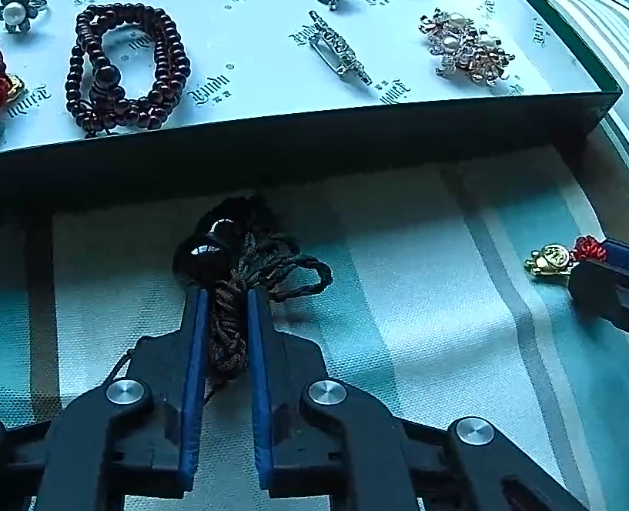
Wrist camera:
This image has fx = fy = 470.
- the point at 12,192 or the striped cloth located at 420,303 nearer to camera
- the point at 12,192
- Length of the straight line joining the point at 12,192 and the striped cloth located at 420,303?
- ~13.0 cm
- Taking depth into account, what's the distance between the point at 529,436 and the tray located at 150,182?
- ~14.7 cm
